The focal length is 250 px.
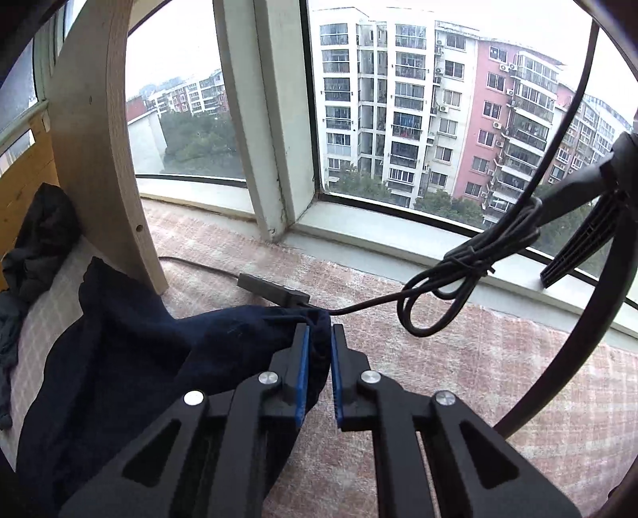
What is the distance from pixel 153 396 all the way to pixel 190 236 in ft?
0.604

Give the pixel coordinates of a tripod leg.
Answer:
[592,304]

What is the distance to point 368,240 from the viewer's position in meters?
0.216

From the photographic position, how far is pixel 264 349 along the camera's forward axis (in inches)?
5.35

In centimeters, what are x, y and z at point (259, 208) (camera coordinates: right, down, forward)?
(-5.3, -5.1, 20.9)

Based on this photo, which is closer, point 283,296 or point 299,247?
point 283,296

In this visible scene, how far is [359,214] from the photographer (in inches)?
9.05

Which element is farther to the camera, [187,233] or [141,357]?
[187,233]

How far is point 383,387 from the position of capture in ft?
0.221

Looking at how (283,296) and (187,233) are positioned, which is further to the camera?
(187,233)

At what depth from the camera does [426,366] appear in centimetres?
15.0

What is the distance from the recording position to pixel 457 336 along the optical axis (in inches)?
6.32

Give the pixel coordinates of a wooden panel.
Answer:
[99, 159]

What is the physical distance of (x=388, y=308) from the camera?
0.599 feet

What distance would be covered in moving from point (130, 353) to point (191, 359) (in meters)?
0.067

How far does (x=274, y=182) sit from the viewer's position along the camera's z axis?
0.202 m

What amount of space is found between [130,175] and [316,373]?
0.650 feet

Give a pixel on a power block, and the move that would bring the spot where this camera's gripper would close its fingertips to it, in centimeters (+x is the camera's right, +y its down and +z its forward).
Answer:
(275,290), offset (-3.0, -2.0, 3.2)

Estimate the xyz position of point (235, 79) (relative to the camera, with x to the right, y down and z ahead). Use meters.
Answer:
(-0.057, -0.128, 0.124)

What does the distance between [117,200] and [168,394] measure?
15.6 cm
